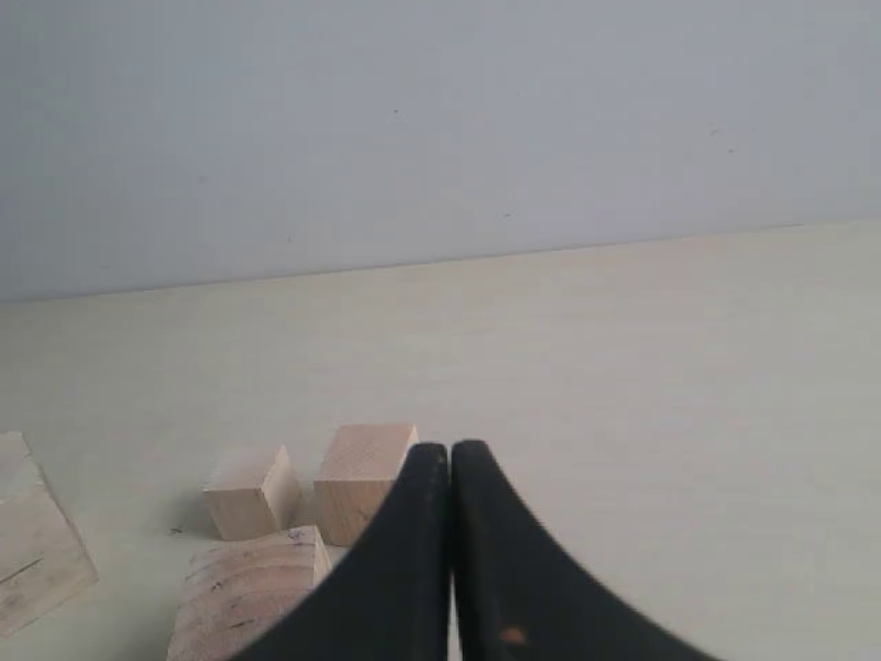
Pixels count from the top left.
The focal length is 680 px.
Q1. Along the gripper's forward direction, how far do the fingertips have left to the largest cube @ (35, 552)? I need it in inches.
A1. About 7.7 in.

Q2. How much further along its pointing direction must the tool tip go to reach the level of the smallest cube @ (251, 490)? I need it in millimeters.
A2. About 227 mm.

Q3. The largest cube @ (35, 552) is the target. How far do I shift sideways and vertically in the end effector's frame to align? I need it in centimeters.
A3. Left by 21.4 cm; down by 17.8 cm.

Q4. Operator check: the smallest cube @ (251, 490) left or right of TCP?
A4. Left.

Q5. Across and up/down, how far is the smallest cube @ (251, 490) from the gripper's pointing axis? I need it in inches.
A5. Left by 4.2 in; down by 6.4 in.

